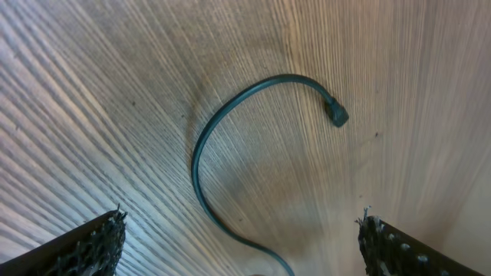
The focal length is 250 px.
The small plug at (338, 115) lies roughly 172 millimeters from the fingertips.
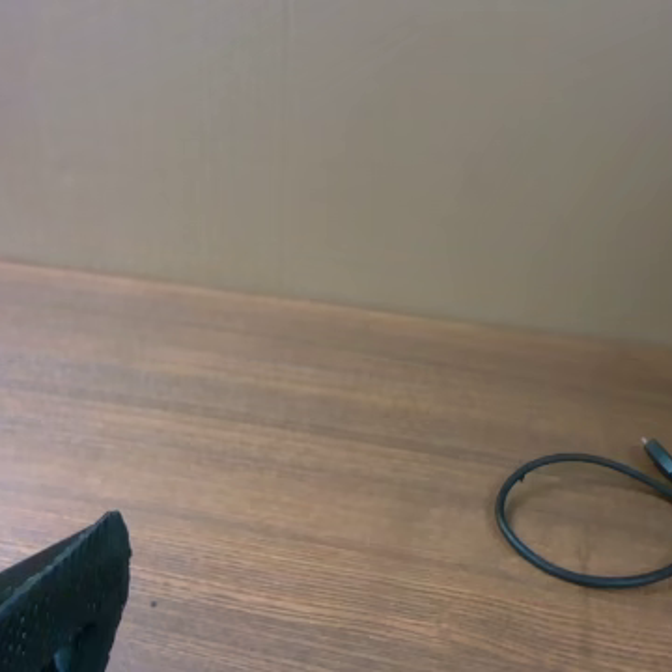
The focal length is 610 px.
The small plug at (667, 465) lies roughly 368 millimeters from the fingertips.
